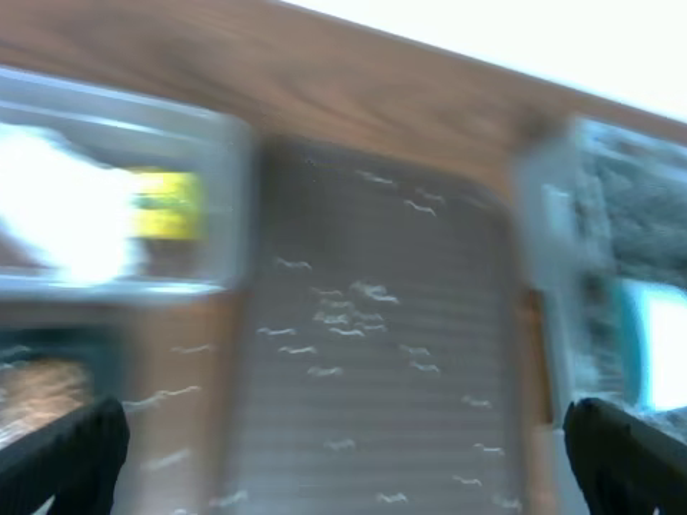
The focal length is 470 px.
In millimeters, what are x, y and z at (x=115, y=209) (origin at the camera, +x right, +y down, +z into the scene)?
(-174, -37, 355)

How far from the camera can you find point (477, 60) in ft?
1.983

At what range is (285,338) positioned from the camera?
401mm

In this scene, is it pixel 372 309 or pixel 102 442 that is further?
pixel 372 309

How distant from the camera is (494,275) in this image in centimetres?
50.8

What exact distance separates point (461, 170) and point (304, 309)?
259 mm

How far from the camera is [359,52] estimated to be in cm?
53.2

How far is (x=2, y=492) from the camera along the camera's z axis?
0.062 m

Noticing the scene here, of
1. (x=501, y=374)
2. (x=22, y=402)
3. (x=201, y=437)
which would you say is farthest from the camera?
(x=501, y=374)

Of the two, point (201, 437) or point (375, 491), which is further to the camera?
point (375, 491)

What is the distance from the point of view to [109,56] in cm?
41.8

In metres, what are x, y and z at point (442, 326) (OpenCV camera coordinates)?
(0.100, 0.069, 0.464)

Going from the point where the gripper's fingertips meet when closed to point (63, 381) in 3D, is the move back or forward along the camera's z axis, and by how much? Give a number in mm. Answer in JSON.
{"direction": "forward", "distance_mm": 221}

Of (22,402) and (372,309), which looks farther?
(372,309)

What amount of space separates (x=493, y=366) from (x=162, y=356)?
1.037 ft

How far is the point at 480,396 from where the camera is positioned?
1.500ft

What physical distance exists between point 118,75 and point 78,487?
1.386 ft

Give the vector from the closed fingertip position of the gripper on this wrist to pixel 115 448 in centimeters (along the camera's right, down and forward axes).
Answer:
(-4.6, 0.4, -0.3)

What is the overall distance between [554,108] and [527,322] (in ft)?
1.054

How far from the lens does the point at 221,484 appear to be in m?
0.351

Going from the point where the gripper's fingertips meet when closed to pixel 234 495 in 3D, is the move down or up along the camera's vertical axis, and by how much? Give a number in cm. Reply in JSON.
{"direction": "down", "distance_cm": 14.7}

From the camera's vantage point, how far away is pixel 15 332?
0.328m

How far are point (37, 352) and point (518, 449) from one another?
428 millimetres

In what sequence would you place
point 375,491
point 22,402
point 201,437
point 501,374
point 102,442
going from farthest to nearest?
point 501,374 > point 375,491 > point 201,437 > point 22,402 > point 102,442

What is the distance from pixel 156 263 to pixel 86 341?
0.077 m

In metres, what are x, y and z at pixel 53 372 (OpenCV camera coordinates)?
(-0.196, 0.078, 0.315)

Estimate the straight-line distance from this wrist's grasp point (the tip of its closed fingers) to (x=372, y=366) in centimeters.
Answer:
33.6
